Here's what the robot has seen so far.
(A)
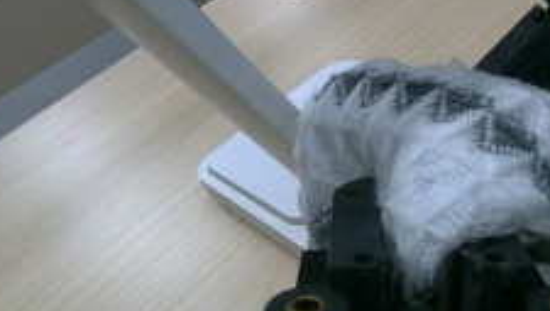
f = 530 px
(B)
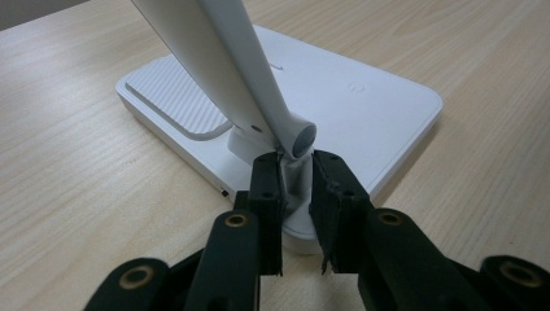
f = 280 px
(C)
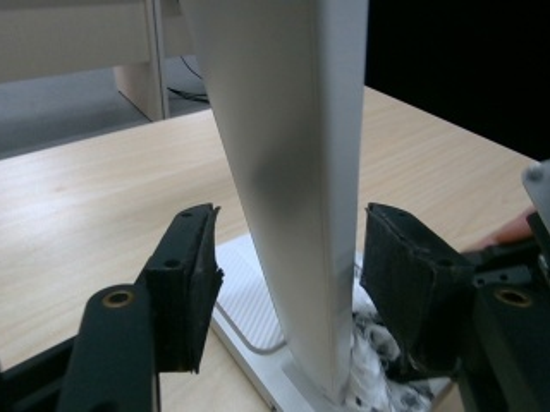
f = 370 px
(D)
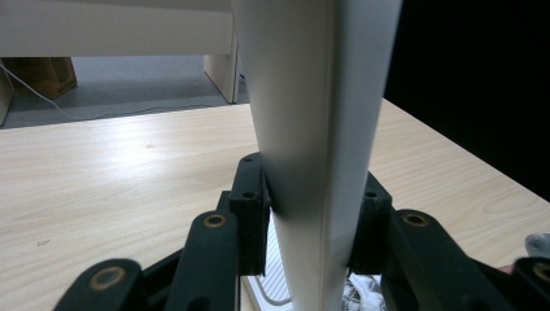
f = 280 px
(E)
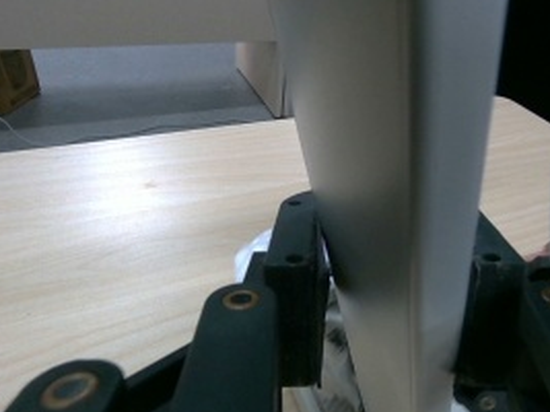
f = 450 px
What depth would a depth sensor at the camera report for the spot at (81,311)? It's roughly 29.6 cm from the lens.
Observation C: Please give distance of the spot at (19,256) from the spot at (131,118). It comes to 175.2 cm.
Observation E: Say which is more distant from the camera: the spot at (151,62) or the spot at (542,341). The farther one is the spot at (151,62).
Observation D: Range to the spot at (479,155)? Roughly 109.7 cm from the viewpoint.
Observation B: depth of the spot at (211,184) 14.6 cm.
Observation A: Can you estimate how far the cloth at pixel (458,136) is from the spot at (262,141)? Roughly 8.3 cm.
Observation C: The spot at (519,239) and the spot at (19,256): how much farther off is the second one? The gap is 9.8 cm.
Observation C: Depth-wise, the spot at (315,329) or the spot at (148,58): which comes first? The spot at (315,329) sits closer.
